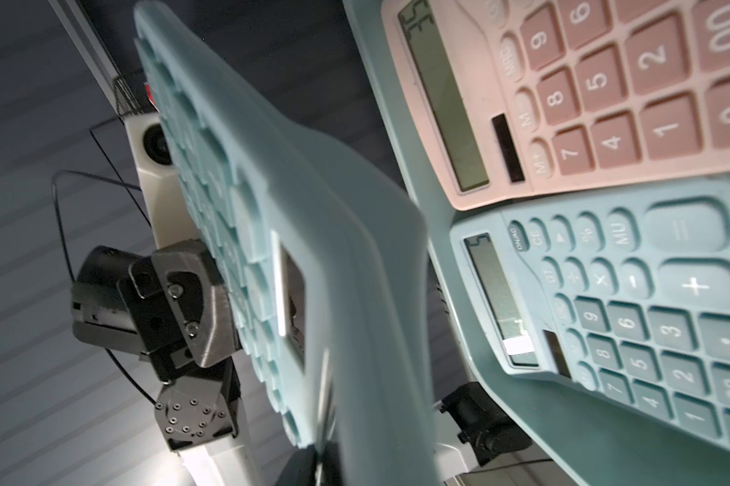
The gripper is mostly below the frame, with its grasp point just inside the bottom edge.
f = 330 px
Operator: The calculator @ 574,88 relative to the end effector axis, up/down, as seen from the wrist camera?
Robot: up by 91 millimetres
